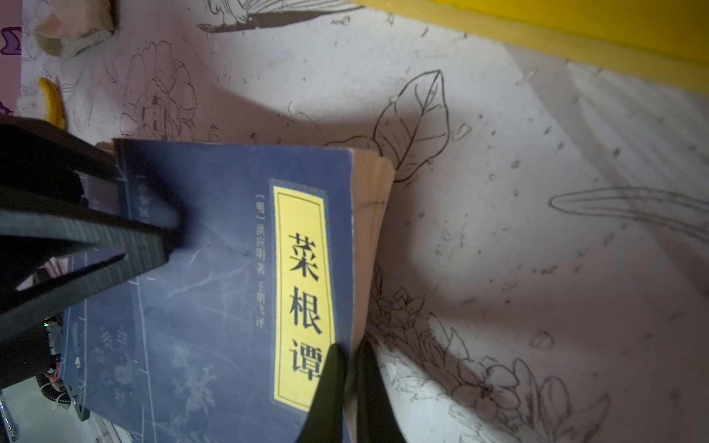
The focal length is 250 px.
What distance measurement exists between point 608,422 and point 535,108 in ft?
0.305

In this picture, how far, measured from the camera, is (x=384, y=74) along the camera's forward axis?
10.1 cm

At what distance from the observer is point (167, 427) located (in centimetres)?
14.7

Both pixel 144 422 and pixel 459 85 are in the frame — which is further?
pixel 144 422

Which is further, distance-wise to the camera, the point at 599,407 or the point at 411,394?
the point at 411,394

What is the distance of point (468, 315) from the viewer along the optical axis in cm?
9.2

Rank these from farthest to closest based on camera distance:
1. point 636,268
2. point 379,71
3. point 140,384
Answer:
point 140,384
point 379,71
point 636,268

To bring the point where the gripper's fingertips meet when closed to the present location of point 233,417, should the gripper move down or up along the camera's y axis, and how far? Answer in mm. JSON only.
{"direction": "down", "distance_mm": 42}

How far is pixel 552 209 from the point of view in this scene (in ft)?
0.258

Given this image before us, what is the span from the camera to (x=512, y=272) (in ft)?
0.278

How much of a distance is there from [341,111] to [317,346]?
93mm

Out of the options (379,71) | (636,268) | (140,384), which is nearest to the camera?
(636,268)

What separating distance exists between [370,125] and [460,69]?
0.122 feet

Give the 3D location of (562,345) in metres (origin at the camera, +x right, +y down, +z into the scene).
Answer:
(0.069, 0.039, 0.080)

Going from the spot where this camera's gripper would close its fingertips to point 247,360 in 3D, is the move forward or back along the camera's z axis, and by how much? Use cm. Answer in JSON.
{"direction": "forward", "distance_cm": 2.0}

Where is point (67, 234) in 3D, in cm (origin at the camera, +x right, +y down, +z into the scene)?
(-10.3, 0.6, 9.1)

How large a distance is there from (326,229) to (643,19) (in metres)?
0.098

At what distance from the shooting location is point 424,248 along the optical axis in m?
0.098

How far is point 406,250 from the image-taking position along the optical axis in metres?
0.102

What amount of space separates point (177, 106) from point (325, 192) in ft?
0.503

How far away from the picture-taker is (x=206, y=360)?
12.5 centimetres

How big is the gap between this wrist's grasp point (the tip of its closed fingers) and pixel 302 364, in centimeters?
2.1

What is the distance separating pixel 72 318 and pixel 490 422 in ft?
0.893

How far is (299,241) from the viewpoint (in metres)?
0.095

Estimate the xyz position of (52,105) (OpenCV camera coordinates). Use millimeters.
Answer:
(-319, -112, 269)

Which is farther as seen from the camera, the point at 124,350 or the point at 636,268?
the point at 124,350

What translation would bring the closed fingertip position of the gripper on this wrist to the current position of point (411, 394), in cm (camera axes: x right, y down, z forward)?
(2.8, 2.0, 1.0)
